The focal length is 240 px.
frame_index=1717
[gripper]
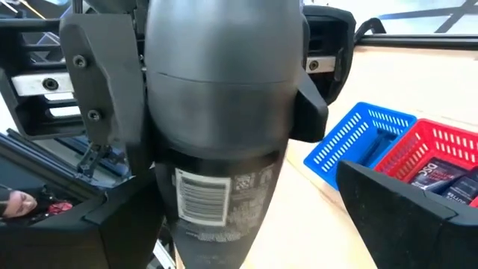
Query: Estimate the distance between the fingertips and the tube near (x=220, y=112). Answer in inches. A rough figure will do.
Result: 2
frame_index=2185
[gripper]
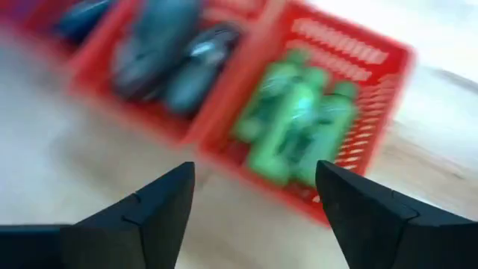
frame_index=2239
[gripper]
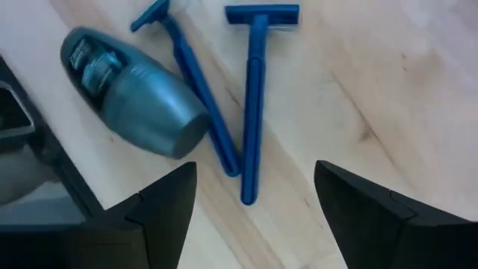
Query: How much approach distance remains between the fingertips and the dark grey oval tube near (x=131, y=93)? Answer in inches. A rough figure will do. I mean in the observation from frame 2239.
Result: 1
